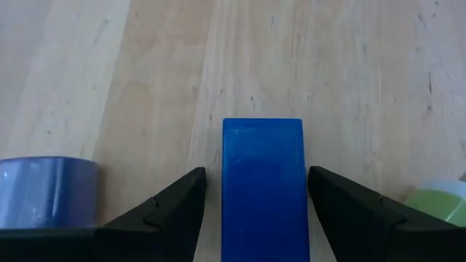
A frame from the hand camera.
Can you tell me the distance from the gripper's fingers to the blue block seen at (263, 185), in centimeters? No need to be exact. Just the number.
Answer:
2
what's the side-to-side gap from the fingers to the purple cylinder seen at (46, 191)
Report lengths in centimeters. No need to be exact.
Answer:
8 to the left
